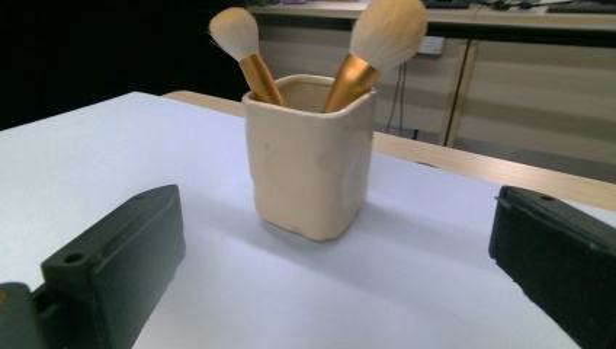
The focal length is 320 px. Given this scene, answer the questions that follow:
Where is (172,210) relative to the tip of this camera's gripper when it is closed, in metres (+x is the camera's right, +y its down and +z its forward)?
(-0.044, 0.003, -0.031)

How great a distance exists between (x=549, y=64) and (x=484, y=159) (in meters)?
1.030

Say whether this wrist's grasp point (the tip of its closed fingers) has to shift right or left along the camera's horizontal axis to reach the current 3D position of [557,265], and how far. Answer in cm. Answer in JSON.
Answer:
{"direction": "right", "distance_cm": 4.6}

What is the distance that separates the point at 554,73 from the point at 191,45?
1.470 meters

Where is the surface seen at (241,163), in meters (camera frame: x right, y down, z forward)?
(-0.075, -0.012, 0.362)

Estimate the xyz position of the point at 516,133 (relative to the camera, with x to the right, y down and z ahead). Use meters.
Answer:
(0.859, -0.167, 1.288)

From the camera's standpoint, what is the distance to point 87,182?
1.087ft

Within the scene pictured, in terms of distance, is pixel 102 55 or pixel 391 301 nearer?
pixel 391 301

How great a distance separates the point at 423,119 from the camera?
145.7 cm

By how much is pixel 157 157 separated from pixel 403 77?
49.50 inches

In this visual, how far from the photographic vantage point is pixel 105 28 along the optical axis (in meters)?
1.228

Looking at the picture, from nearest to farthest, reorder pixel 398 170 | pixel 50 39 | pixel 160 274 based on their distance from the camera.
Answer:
pixel 160 274
pixel 398 170
pixel 50 39

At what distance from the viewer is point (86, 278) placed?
5.5cm

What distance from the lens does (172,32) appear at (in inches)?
56.44

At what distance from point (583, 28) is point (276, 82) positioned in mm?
952

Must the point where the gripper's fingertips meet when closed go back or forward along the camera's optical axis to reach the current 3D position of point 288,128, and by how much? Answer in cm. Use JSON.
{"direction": "forward", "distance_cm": 9.2}

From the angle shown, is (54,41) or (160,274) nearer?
(160,274)

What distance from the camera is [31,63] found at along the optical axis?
106.2cm

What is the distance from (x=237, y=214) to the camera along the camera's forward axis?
283 mm

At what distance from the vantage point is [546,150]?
1.257 meters

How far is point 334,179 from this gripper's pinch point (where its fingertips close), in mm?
104

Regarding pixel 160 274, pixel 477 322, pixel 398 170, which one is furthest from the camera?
pixel 398 170

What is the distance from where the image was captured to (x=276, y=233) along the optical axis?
10.31 inches

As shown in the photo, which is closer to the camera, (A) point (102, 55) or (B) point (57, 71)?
(B) point (57, 71)

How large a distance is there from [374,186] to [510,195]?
0.780 feet

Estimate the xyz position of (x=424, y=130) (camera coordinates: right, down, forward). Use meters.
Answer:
(0.551, -0.205, 1.480)

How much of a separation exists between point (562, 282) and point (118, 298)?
0.092 metres
